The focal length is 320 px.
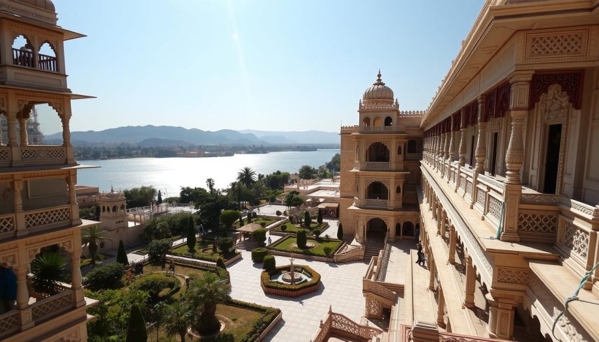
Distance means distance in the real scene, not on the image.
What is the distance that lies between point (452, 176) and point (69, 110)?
11299 mm

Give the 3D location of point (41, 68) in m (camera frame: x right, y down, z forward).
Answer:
(-6.62, -2.63, 8.13)

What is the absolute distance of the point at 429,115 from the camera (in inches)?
631

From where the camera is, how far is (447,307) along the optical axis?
7.09 meters

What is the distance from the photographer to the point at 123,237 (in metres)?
28.7

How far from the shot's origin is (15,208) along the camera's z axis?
23.9 feet

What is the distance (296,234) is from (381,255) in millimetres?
11897

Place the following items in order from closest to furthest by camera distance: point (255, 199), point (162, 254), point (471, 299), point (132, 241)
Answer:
point (471, 299) < point (162, 254) < point (132, 241) < point (255, 199)

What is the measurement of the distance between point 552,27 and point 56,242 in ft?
36.9

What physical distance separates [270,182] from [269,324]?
189ft

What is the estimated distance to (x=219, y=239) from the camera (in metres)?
28.0

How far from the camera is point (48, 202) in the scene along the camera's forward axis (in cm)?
919

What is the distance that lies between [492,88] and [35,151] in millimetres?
10575

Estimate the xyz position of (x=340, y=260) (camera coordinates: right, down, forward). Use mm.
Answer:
(2934, 6368, 22562)

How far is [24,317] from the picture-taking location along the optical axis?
726cm

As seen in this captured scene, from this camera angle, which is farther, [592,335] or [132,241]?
[132,241]

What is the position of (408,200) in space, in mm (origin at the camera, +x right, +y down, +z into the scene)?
(8720, 2350, 25484)

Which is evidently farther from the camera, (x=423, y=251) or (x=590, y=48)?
(x=423, y=251)

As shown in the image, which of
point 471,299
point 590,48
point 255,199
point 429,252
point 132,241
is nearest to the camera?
point 590,48

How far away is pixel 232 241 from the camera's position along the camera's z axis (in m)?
25.2

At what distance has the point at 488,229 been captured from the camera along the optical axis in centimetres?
532

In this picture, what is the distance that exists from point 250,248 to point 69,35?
20743 millimetres

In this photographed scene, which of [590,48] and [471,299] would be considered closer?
[590,48]
